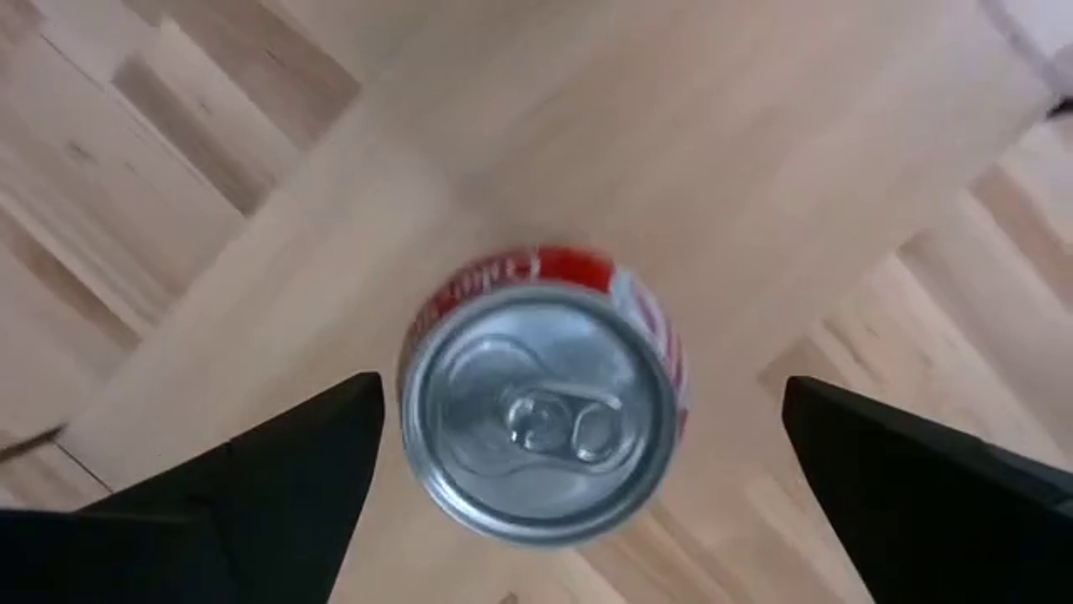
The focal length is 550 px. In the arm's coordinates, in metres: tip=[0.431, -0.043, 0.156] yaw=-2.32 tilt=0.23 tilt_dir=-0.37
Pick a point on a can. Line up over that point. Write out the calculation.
Can: at (542, 359)
Where the gripper would land: (598, 396)
Gap right in the image ≈ -0.011 m
Gap up in the image ≈ 0.009 m
Image right, in the arm's axes = (cos(yaw), sin(yaw)) = (cos(-2.32), sin(-2.32)) = (-0.681, -0.732)
Image up, in the arm's axes = (-sin(yaw), cos(yaw)) = (0.732, -0.681)
Move = gap right × image right + gap up × image up = -0.011 × (-0.681, -0.732) + 0.009 × (0.732, -0.681) = (0.014, 0.002) m
Goal = tip + move = (0.431, -0.043) + (0.014, 0.002) = (0.445, -0.041) m
Distance to move = √(0.014² + 0.002²) = 0.014 m
Lined up to begin with (within 0.02 m)? 0.014 < 0.02, so yes
